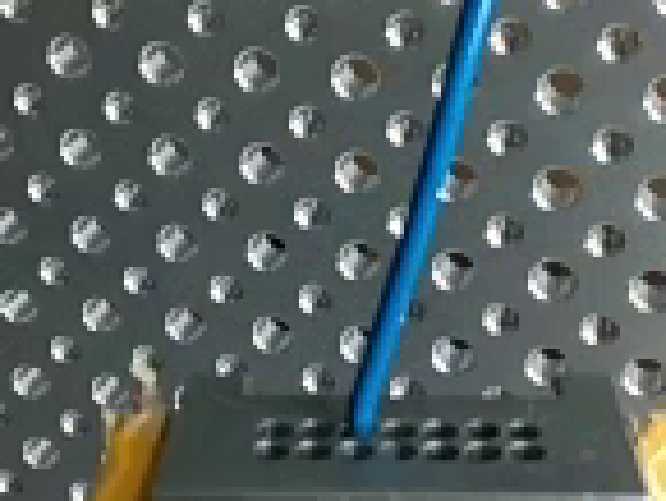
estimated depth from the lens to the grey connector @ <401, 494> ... 11.2 centimetres
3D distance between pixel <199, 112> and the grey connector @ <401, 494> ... 18.0 centimetres
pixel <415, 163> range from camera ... 27.2 centimetres
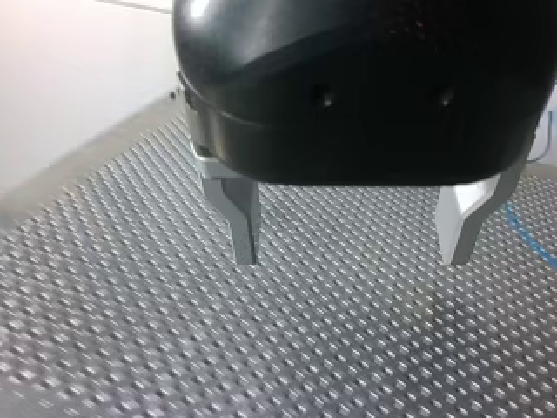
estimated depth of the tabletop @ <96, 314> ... 46.0 centimetres
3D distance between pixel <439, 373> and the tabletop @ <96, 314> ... 29.4 centimetres
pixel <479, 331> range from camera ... 48.3 centimetres
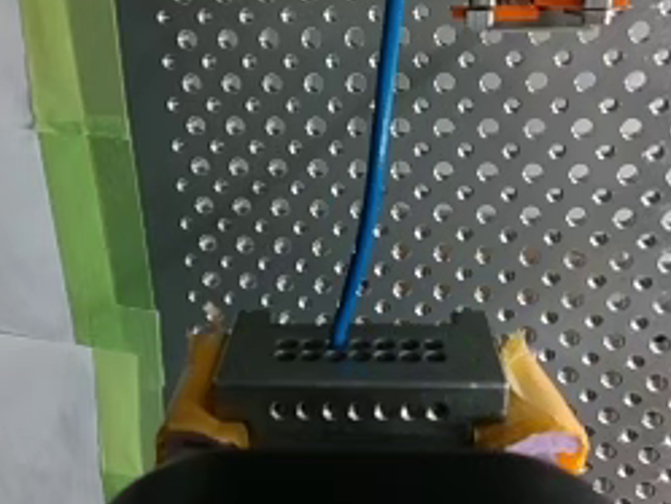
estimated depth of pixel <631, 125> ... 34.9 centimetres
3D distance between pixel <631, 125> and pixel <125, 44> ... 23.5 centimetres
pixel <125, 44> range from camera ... 38.6 centimetres
